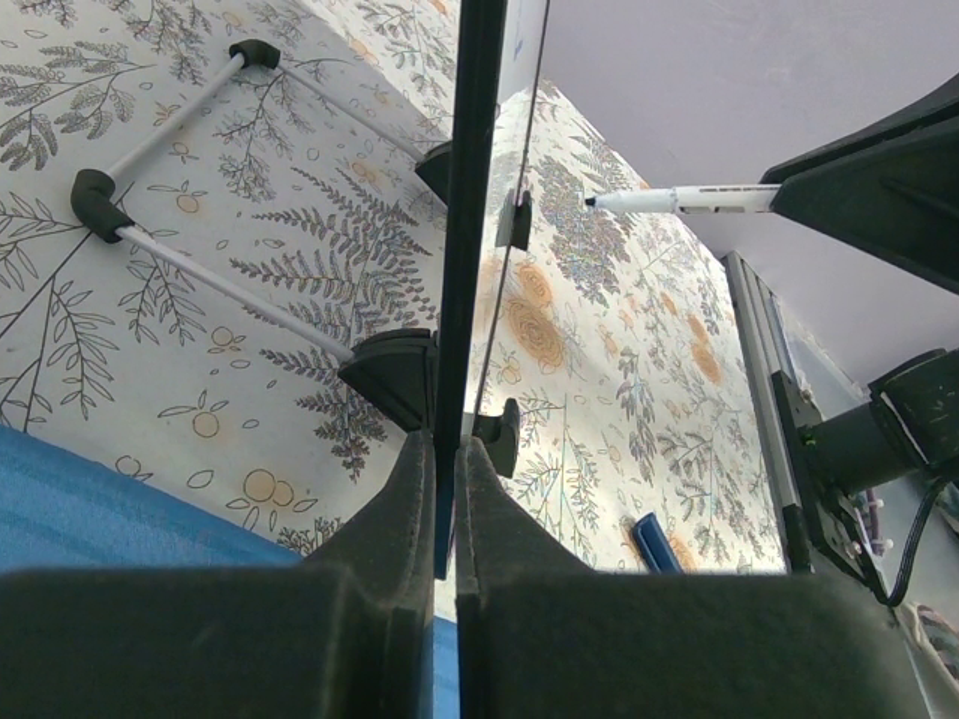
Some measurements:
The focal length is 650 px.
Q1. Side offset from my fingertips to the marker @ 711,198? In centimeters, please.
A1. right by 9.6 centimeters

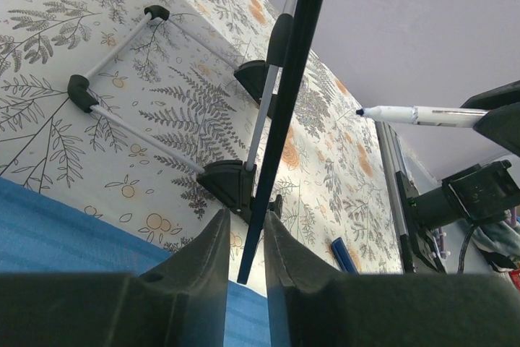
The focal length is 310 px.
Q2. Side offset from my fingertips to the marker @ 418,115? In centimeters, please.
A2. right by 9.7 centimeters

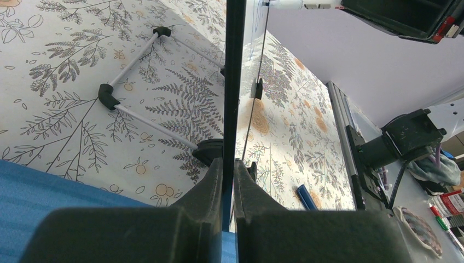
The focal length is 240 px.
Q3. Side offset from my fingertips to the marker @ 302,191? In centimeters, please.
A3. right by 10.0 centimeters

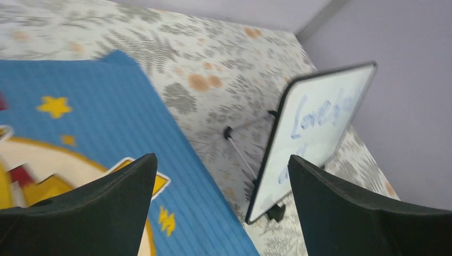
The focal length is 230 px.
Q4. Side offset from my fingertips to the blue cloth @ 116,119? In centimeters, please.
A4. left by 13.8 centimeters

